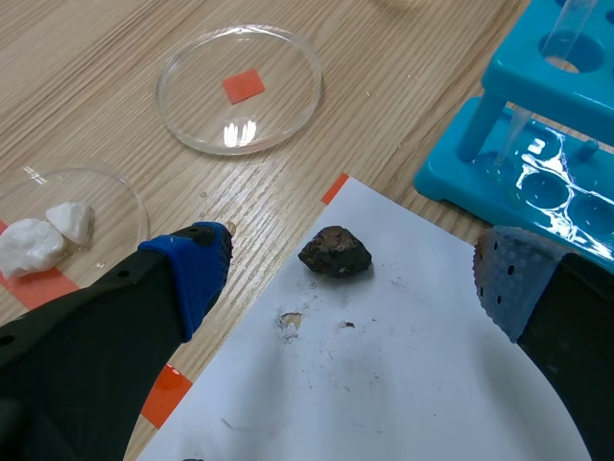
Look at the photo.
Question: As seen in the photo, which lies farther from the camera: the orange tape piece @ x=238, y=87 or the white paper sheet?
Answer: orange tape piece

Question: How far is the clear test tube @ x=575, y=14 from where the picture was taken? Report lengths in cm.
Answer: 11.0

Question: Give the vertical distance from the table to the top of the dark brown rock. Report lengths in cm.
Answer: 2.1

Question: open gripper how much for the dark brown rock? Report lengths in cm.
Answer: 2.2

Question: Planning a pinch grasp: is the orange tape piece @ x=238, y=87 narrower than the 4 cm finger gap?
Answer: yep

